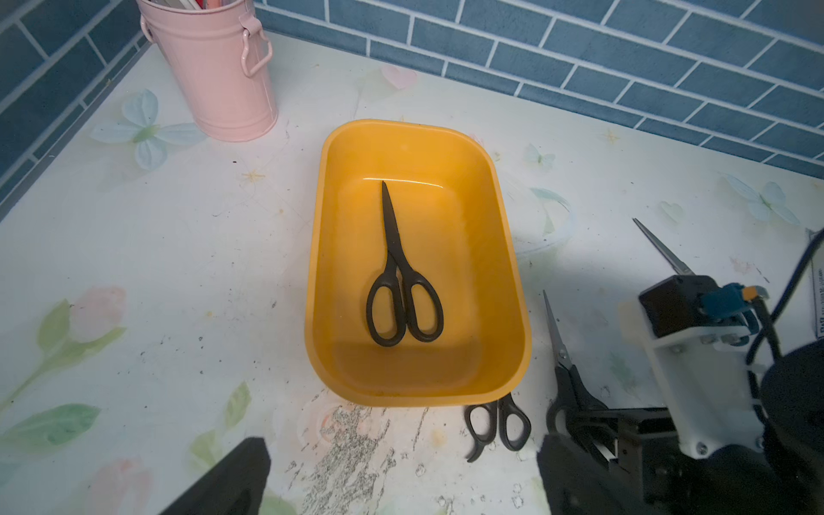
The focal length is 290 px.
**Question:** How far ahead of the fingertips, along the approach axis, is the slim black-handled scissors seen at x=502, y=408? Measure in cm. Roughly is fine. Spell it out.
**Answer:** eleven centimetres

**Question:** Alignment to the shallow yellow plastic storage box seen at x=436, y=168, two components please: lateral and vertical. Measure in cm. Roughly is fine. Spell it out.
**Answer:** right by four centimetres, then up by four centimetres

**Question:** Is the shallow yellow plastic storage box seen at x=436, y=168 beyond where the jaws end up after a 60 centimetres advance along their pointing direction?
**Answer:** no

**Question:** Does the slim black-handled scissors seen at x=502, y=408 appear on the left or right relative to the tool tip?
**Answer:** right

